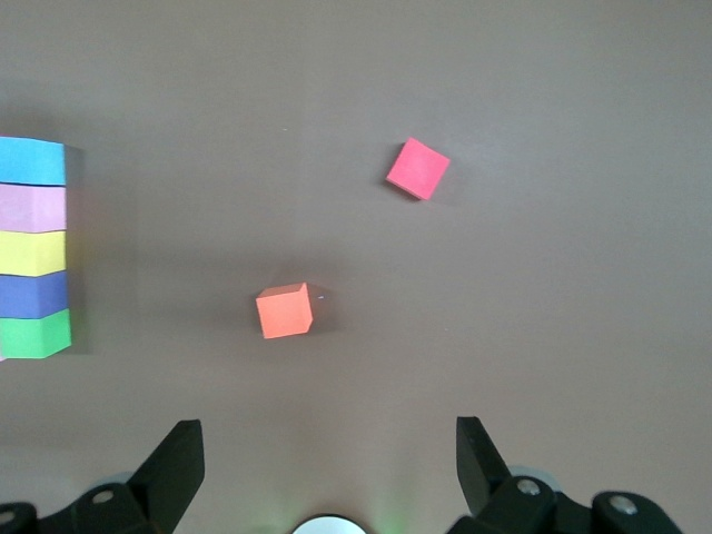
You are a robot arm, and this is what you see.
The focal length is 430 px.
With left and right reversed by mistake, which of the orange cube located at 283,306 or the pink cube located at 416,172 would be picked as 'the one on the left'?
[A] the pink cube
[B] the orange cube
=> A
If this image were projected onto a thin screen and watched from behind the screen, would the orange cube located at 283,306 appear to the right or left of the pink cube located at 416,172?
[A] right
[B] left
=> A
